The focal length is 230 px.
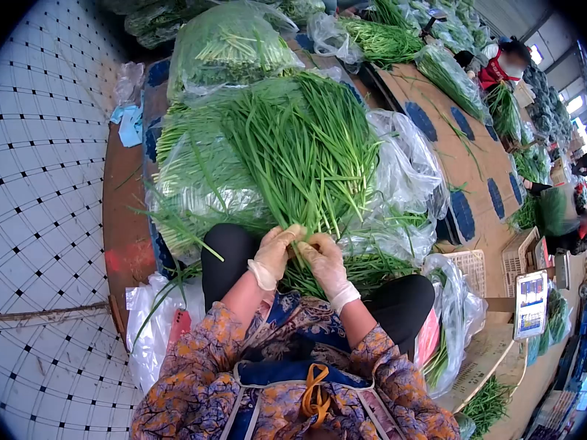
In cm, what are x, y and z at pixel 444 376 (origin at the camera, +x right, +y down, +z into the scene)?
(46.2, 46.4, 44.4)

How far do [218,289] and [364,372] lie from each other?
314 millimetres

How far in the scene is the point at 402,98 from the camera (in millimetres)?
876

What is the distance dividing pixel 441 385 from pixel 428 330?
0.200 m

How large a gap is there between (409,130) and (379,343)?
0.726 meters

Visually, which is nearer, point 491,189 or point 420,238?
point 420,238

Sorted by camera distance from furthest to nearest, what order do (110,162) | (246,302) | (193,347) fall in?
(110,162) → (246,302) → (193,347)

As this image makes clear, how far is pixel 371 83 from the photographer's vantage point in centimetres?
102.1

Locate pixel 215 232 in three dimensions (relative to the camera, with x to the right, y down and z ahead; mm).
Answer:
(-158, 25, 440)

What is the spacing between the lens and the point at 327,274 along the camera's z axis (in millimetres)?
366

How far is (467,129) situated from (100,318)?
2006 millimetres

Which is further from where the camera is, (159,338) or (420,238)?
(420,238)

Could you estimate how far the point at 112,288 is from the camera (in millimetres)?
690

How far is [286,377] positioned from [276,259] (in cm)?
19.9

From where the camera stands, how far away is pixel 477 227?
783 millimetres

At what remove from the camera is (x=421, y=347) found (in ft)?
1.738

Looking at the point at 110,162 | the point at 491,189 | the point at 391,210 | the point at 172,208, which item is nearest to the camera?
the point at 172,208

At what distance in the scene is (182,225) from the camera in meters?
0.445

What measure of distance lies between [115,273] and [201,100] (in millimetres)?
753

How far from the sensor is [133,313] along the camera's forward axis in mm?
495

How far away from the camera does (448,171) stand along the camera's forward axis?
840 millimetres

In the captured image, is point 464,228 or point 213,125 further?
point 464,228

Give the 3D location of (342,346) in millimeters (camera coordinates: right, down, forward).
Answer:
(104, 265, 415)
